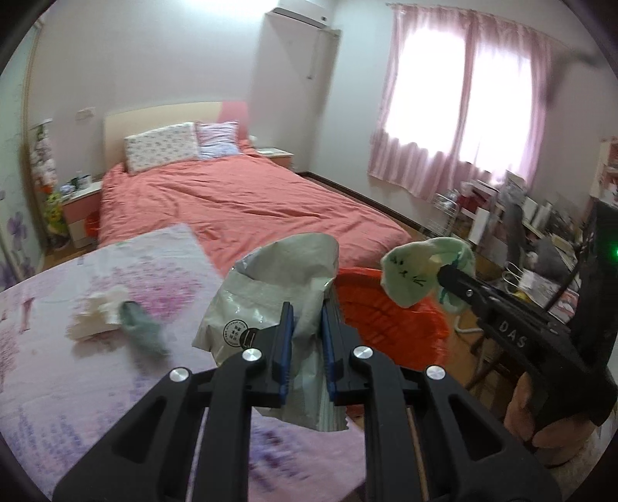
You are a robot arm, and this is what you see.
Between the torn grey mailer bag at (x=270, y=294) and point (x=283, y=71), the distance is 296 cm.
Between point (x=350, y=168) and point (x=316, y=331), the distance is 295 cm.
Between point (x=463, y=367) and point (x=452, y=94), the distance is 226 cm.
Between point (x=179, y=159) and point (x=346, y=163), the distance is 196 cm.
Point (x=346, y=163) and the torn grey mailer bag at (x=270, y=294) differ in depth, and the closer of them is the torn grey mailer bag at (x=270, y=294).
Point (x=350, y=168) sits 280 cm from the camera.
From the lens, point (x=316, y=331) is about 11 cm away.
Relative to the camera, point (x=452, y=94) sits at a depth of 156 cm.
